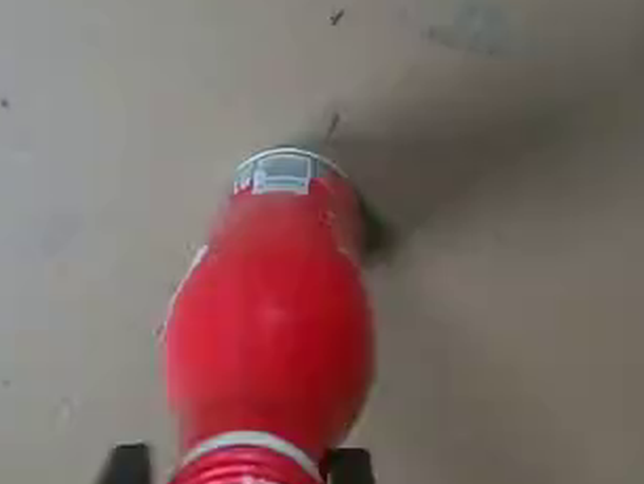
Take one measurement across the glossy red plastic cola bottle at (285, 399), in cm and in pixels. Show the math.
Physical size ≈ 4.0 cm
Endpoints: (170, 392), (361, 404)
Apparent size = √((361 − 170)² + (404 − 392)²) = 191 px
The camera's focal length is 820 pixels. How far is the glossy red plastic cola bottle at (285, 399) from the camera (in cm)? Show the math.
Distance = focal length × physical size / apparent size = 820 × 4.0 / 191 = 17.2 cm
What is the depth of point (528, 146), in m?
0.290
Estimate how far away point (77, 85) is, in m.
0.291
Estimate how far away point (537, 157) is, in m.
0.291
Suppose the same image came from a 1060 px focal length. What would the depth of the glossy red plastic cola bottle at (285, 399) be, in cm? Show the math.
Distance = focal length × physical size / apparent size = 1060 × 4.0 / 191 = 22.2 cm
